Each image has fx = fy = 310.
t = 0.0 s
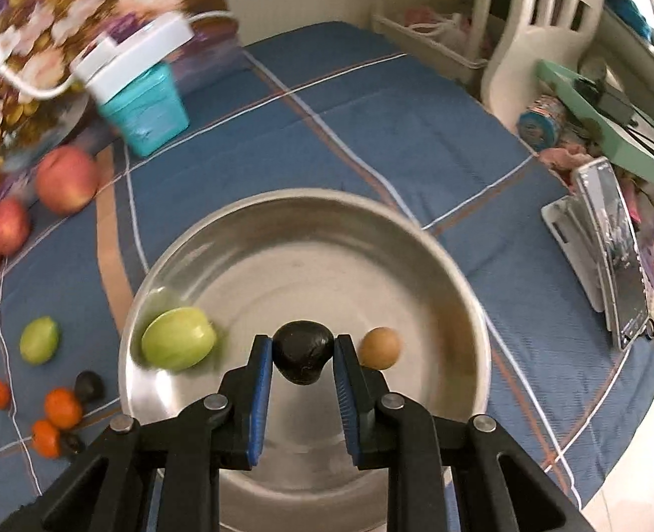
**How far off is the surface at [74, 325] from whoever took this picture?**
20.2 centimetres

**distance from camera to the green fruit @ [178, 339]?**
16.8 centimetres

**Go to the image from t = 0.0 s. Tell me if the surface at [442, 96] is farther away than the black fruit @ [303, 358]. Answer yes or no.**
Yes

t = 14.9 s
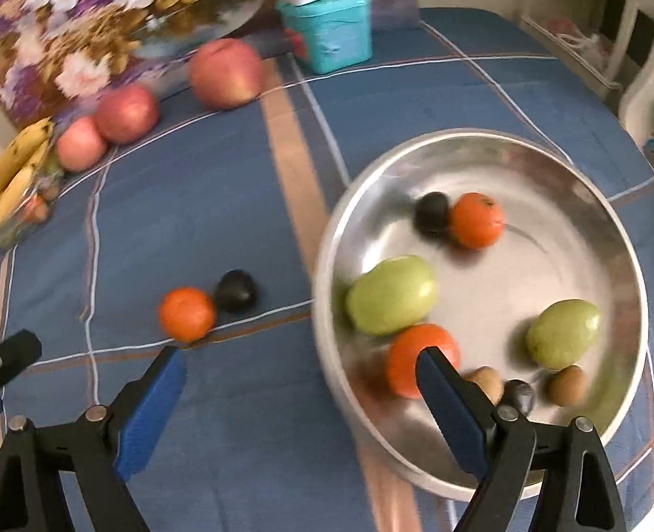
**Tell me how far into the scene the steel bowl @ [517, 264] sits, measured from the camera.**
18.1 centimetres

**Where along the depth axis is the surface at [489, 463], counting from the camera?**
5.7 centimetres

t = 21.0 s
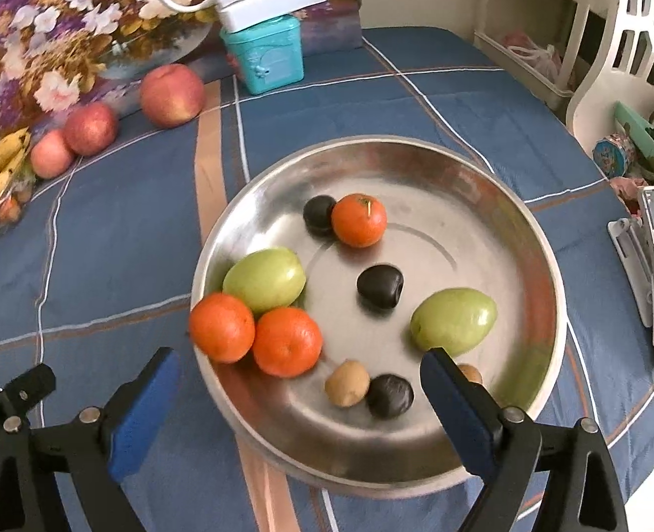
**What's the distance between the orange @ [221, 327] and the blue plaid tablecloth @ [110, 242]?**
17.7 centimetres

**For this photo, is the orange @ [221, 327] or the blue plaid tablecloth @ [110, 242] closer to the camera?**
The orange

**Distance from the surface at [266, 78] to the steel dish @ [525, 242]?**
30.3 centimetres

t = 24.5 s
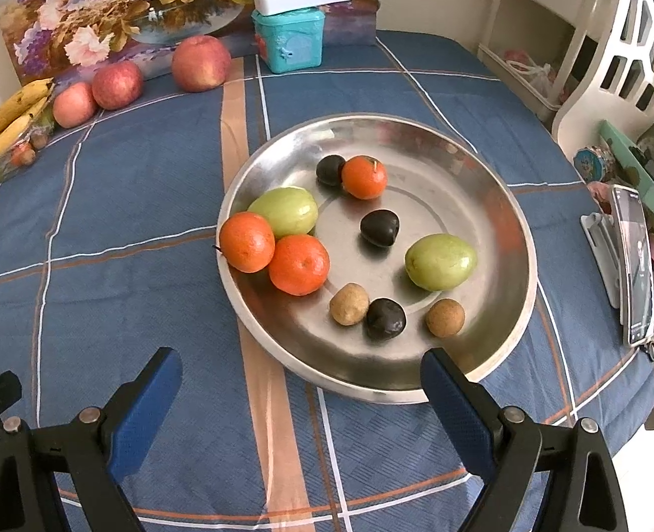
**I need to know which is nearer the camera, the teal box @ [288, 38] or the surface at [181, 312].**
The surface at [181, 312]

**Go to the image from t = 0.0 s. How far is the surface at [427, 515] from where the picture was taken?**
4.2 centimetres

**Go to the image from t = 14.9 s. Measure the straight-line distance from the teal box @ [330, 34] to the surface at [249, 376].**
30.3 centimetres

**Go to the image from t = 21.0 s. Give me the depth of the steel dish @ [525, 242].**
18.1 centimetres

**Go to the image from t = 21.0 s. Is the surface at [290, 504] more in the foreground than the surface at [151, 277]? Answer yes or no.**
Yes

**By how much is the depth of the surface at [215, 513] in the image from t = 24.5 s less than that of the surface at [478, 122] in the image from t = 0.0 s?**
14.4 centimetres

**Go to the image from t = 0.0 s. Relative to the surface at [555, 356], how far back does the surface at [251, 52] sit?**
17.8 centimetres

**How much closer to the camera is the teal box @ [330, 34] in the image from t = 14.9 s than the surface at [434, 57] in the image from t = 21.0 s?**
10.3 centimetres

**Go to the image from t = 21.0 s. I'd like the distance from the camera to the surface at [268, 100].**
29.6 centimetres

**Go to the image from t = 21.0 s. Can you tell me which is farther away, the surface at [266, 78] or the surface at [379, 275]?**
The surface at [266, 78]

